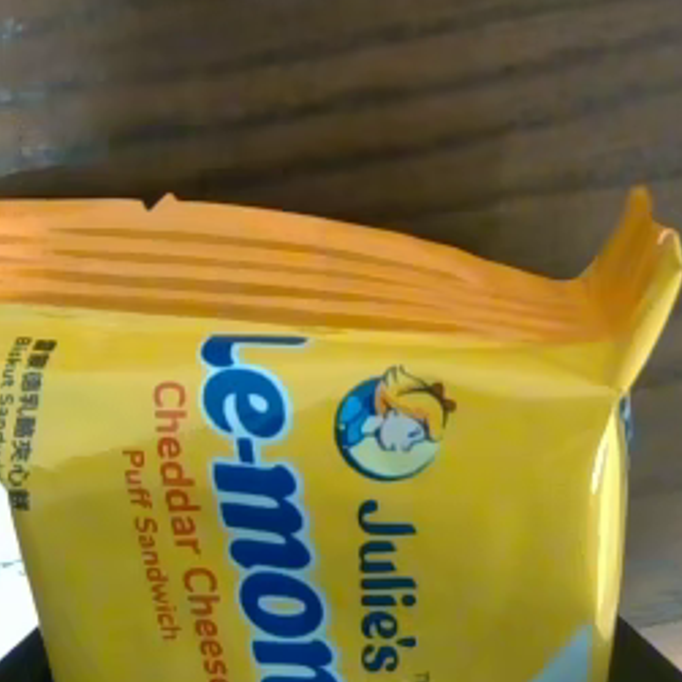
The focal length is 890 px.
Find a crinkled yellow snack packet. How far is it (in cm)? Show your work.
Position in the image: (286, 406)
Endpoints: (18, 524), (624, 514)
Size in the image = √((624 - 18)² + (524 - 514)²) = 606 px
Actual size ≈ 4.5 cm
Distance = focal length · actual size / size in the image = 890 · 4.5 / 606 = 6.6 cm
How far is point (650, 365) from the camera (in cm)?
8.9
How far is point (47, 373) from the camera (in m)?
0.064
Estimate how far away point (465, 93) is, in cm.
8.0
